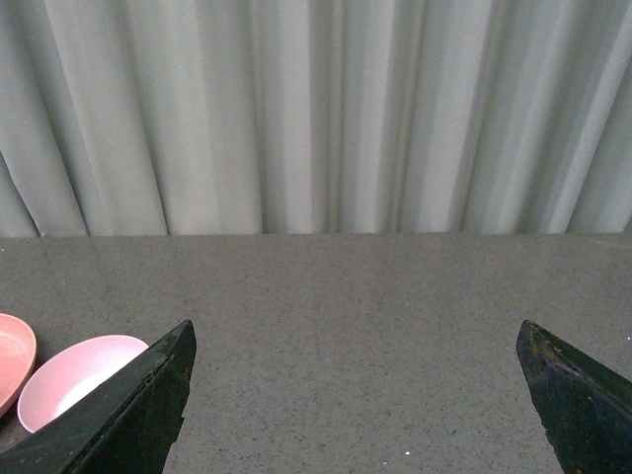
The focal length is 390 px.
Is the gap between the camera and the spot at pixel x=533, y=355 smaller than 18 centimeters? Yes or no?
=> yes
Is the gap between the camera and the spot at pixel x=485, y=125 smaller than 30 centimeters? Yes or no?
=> no
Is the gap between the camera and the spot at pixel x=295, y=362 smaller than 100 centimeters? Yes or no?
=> yes
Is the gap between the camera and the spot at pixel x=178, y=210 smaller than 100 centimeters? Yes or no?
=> yes
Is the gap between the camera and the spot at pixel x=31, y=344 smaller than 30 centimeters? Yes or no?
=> no
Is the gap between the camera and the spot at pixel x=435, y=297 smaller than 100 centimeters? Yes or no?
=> yes
